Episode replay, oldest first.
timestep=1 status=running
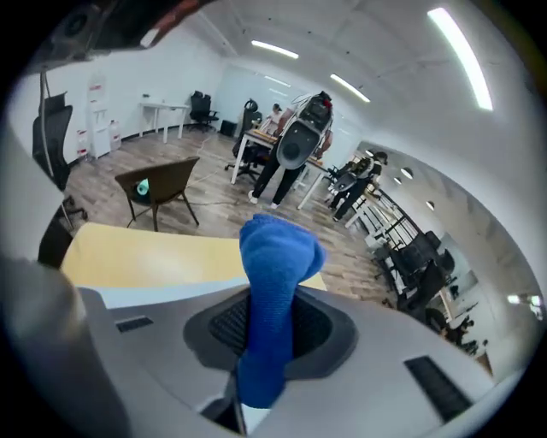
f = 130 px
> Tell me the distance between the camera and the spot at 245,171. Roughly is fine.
2.0 metres.
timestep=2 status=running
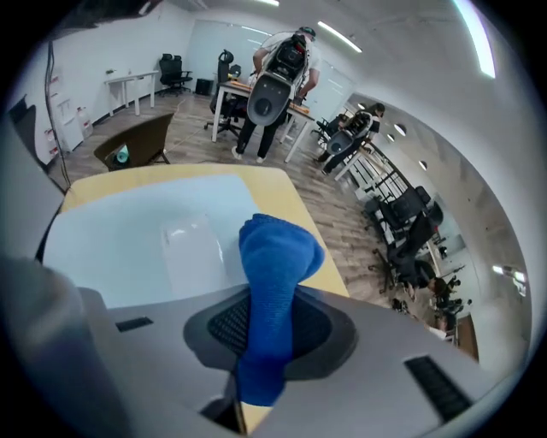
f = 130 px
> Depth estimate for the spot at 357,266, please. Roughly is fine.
1.4 metres.
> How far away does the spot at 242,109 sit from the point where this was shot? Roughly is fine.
1.4 metres.
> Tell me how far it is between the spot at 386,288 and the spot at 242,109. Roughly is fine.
3.1 metres.
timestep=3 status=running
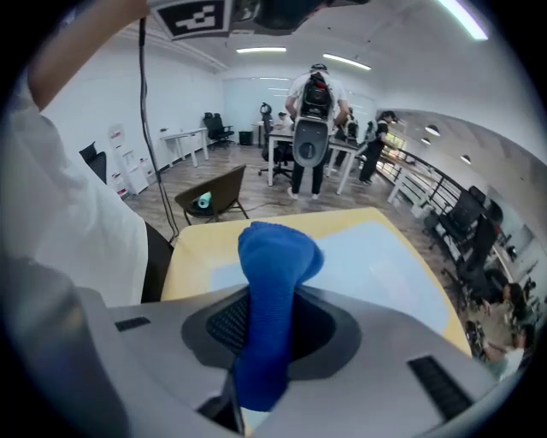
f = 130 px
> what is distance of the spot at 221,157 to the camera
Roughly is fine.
2.9 metres.
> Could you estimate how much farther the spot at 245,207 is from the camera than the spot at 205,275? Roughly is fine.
1.3 metres.
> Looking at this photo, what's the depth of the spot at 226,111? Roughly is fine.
3.7 metres.
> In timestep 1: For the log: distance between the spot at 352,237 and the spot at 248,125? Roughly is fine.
2.6 metres.
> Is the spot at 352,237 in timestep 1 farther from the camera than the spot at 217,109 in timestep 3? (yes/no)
No.
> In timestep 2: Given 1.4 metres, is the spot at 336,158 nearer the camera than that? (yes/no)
No.
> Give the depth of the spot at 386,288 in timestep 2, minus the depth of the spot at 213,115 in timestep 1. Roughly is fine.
-2.2 metres.
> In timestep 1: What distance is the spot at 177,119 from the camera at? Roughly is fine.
2.5 metres.
